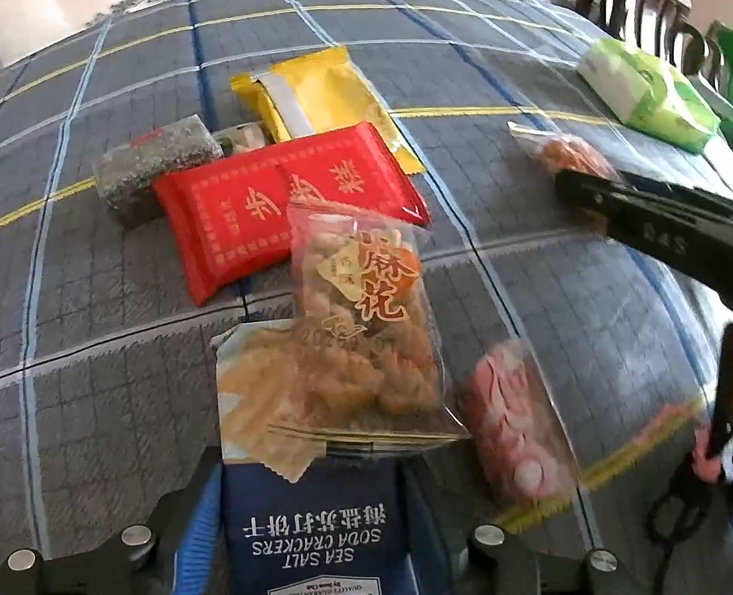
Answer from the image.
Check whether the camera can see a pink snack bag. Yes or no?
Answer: Yes
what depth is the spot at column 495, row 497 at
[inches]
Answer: 4.9 inches from the camera.
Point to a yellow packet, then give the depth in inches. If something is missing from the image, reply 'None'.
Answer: column 323, row 97, 7.7 inches
